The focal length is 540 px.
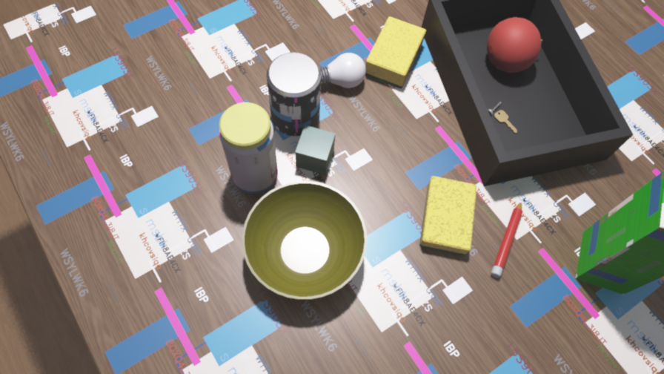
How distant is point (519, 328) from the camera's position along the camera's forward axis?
27.76 inches

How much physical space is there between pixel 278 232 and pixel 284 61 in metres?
0.23

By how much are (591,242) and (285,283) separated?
41.1cm

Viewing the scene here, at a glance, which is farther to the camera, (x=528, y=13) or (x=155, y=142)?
(x=528, y=13)

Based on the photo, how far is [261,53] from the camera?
877 millimetres

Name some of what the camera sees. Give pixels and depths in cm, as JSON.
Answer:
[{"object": "sponge", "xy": [394, 52], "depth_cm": 84.1}, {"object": "key", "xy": [504, 119], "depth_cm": 83.4}, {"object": "marker", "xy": [507, 241], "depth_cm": 74.1}, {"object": "block", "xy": [315, 150], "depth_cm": 75.3}]

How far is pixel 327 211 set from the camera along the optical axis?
2.435 ft

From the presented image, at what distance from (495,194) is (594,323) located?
0.21m

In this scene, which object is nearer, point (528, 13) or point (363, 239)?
point (363, 239)

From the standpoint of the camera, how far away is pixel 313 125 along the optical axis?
31.61 inches

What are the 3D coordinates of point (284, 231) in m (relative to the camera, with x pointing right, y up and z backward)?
(-0.065, -0.061, -0.743)

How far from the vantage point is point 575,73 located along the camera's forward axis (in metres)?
0.83

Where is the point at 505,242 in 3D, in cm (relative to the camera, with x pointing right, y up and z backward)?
(23.8, -7.6, -74.2)

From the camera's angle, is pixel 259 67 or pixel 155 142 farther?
pixel 259 67

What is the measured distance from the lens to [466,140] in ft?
2.68

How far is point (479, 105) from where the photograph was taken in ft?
2.49

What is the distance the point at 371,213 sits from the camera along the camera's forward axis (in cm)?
76.5

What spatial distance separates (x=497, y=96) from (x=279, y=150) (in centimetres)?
35.7
